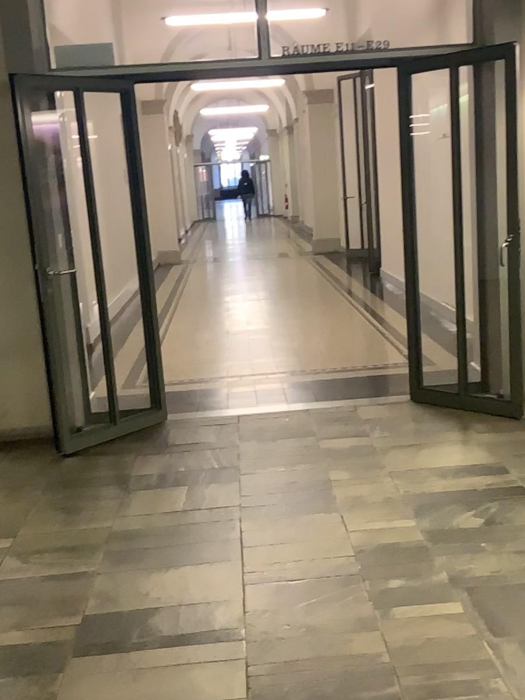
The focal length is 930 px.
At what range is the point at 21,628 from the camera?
10.9ft

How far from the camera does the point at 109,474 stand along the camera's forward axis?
4.95 meters

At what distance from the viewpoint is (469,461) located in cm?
477

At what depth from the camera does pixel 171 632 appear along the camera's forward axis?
10.5 ft

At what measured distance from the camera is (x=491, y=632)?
9.94ft

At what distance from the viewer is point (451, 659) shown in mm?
2887

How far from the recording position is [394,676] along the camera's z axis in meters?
2.81

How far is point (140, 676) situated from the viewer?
2.93m

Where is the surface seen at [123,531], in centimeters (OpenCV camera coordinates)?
(-62, 80, 415)

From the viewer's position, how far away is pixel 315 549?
382 centimetres
